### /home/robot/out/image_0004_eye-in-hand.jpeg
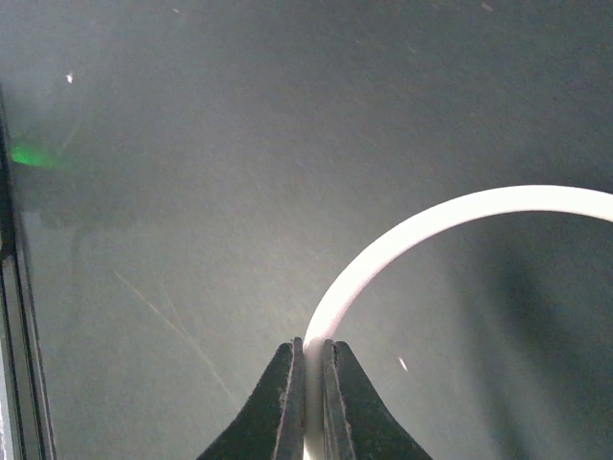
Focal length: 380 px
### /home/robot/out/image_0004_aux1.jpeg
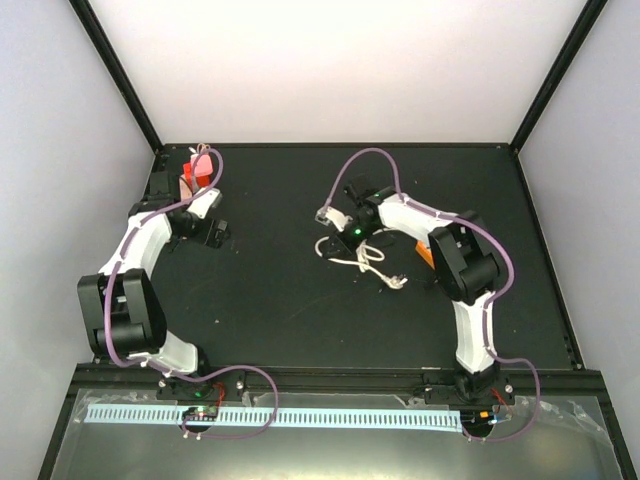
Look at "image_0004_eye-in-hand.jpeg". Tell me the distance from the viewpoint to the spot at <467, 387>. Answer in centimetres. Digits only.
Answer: 12.7
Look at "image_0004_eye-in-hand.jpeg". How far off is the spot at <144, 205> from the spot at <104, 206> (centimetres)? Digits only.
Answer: 4.4
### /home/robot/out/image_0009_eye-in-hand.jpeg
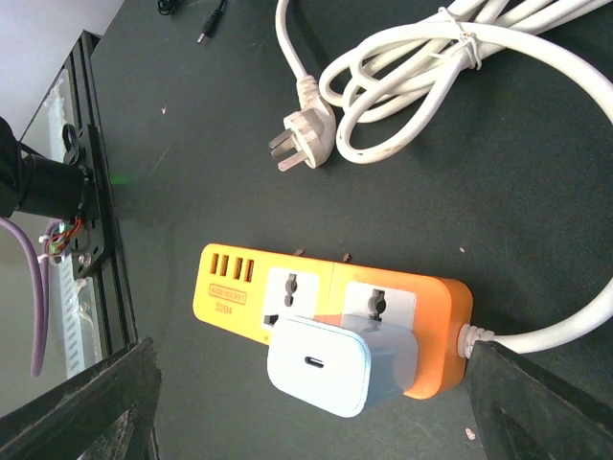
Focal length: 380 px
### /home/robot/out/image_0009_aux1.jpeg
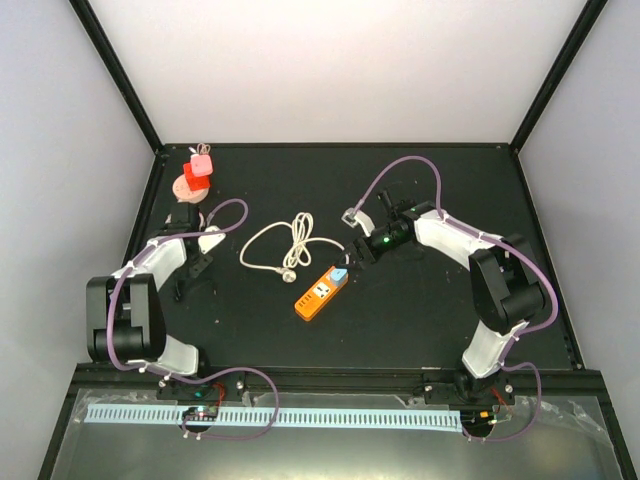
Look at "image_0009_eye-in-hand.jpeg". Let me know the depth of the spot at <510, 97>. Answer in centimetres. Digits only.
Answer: 17.4
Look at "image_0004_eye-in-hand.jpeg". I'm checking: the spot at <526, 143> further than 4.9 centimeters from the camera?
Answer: Yes
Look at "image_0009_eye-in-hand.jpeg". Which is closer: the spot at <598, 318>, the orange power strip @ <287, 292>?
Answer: spot at <598, 318>
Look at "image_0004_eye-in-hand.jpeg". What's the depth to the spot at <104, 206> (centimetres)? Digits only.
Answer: 25.3
